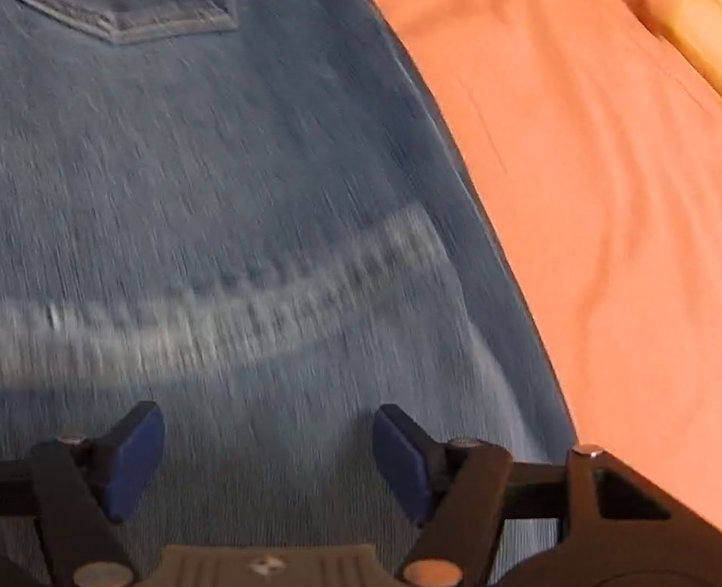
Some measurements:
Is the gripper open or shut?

Open

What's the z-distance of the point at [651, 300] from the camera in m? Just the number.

0.303

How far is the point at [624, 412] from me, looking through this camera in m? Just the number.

0.260

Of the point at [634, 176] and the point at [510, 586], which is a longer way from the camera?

point at [634, 176]

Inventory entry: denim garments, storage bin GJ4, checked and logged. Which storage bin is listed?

The storage bin listed is GJ4.

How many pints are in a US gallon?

There are 8 pints in a US gallon.

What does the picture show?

It shows a gripper over a blue denim item lying beside a plain orange cloth.

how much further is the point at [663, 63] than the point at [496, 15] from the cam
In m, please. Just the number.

0.096

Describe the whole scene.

A piece of blue denim with a pale, faded band across it lies over most of the view, with part of a pocket at the top. To its right is a plain orange cloth with soft wrinkles. A dark two-fingered gripper with blue pads reaches in from the bottom.

